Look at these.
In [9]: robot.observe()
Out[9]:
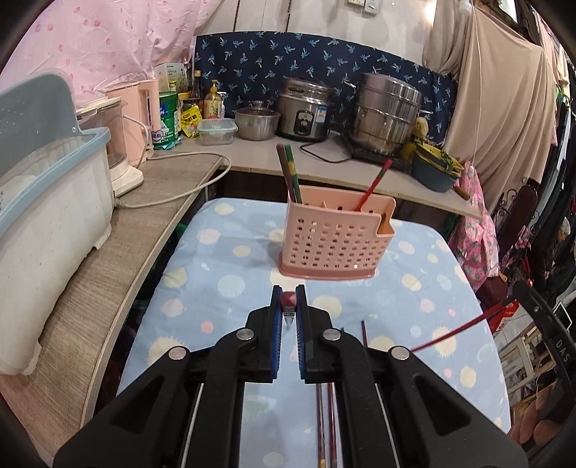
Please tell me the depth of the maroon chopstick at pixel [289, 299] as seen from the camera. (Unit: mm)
about 115 mm

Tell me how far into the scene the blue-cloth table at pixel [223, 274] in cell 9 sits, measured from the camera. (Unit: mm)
about 366 mm

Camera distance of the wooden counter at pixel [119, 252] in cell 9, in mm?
about 280 mm

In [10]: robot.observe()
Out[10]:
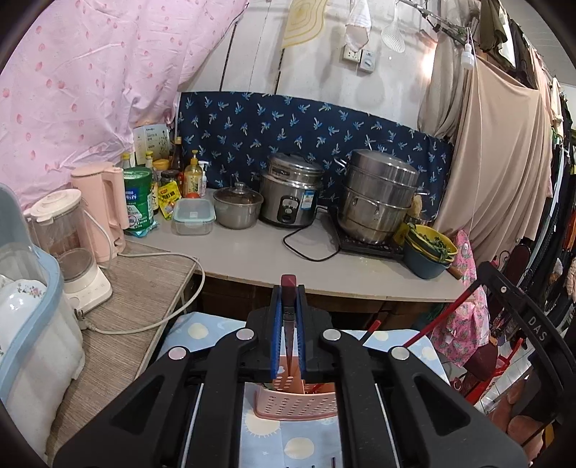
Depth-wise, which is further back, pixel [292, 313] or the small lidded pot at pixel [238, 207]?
the small lidded pot at pixel [238, 207]

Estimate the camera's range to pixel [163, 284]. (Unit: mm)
about 445 mm

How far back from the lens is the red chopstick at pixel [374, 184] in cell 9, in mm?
about 343 mm

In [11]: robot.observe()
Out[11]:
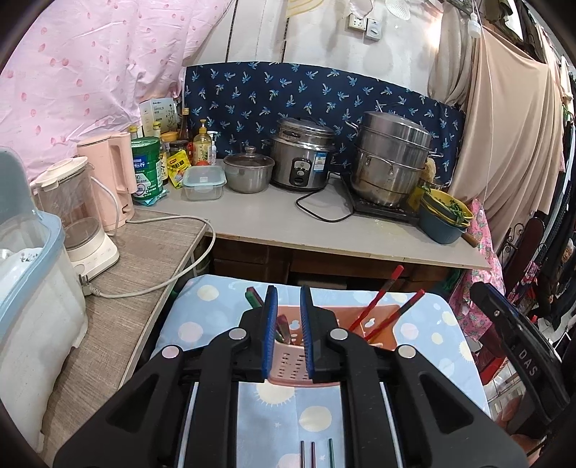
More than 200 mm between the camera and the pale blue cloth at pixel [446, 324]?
yes

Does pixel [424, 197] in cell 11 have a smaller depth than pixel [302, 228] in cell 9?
no

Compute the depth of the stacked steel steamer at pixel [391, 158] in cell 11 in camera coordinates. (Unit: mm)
about 646 mm

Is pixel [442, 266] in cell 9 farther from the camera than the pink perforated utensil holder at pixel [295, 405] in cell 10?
yes

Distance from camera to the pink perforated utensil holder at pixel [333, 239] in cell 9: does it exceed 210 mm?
yes

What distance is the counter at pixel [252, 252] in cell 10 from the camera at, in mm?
about 689 mm

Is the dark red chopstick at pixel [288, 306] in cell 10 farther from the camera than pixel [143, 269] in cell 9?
no

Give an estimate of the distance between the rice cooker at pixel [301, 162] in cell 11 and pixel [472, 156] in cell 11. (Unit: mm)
about 903 mm

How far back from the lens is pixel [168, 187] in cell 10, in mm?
about 771 mm

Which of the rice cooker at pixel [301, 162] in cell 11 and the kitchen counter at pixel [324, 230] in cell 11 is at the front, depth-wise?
the kitchen counter

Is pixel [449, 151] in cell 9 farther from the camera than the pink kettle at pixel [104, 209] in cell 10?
yes

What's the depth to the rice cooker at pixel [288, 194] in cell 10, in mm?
about 791 mm

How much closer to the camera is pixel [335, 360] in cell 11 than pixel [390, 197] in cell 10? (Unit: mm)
621 mm

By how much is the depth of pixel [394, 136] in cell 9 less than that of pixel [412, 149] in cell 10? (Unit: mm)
225 mm

